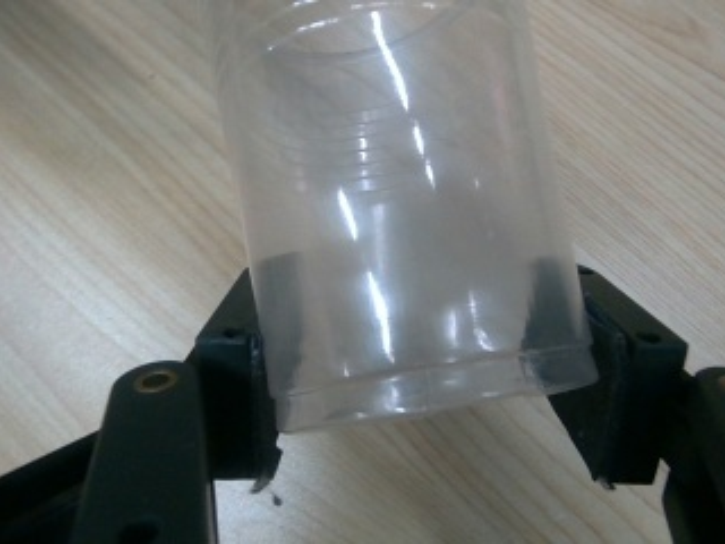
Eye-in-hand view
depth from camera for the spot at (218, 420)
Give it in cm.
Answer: 7.6 cm
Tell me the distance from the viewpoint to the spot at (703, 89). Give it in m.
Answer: 0.171 m
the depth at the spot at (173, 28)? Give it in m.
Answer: 0.168 m
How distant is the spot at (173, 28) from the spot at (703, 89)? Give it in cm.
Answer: 18.6 cm
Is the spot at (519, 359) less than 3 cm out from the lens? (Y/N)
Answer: N
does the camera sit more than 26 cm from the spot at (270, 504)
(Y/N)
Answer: N
